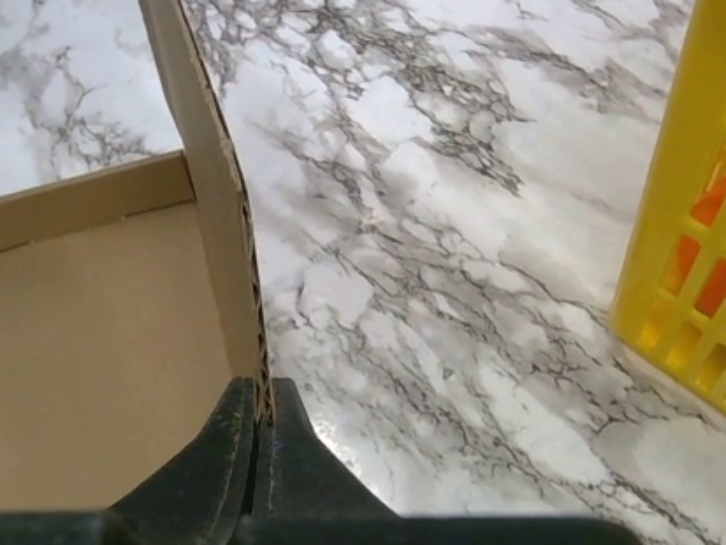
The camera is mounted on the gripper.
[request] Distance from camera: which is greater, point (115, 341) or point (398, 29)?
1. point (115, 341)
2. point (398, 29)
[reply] 2
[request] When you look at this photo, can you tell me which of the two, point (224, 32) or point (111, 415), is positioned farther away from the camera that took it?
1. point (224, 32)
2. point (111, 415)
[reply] 1
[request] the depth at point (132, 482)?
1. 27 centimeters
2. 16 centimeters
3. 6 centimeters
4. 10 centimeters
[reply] 1
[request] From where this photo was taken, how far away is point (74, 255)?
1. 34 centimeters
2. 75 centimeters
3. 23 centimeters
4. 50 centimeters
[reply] 1
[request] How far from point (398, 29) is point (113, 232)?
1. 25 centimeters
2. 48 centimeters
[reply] 1
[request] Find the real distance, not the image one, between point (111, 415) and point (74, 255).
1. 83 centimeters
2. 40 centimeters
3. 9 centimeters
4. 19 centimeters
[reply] 3
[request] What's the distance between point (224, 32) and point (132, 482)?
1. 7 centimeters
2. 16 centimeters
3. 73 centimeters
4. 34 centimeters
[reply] 4
